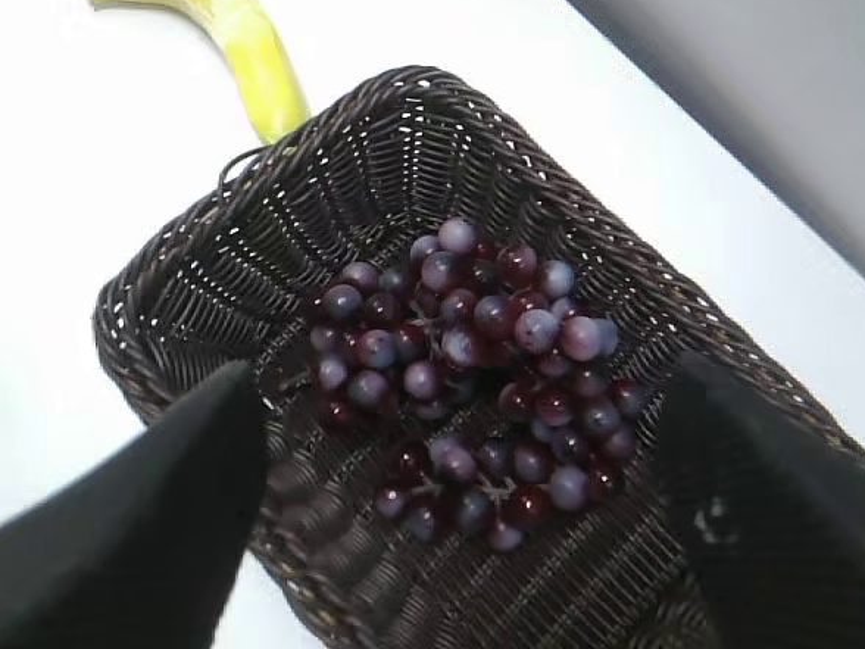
**Side offset from my fingertips to the basket located at (409, 152) (m)?**
Something like 0.023 m to the left.

**Tell me which way, left or right, the TCP should go for the grape located at (537, 325).**
Confirmed: right.

**How far does the TCP still need to travel forward to reach the level of the basket located at (409, 152) (m)?**
Approximately 0.246 m.

